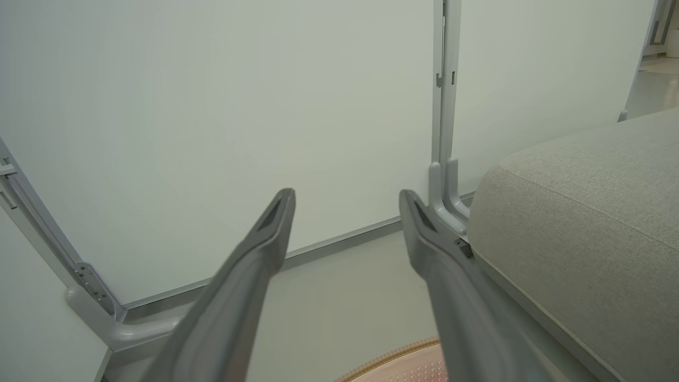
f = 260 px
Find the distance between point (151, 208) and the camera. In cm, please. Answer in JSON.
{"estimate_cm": 58.5}
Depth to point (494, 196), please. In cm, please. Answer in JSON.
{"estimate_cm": 54.1}
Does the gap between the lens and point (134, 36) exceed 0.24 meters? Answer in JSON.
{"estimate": true}
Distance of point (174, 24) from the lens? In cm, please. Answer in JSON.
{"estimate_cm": 47.0}
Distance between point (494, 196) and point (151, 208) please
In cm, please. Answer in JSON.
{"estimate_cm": 75.5}
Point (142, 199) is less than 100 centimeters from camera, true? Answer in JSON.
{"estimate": true}
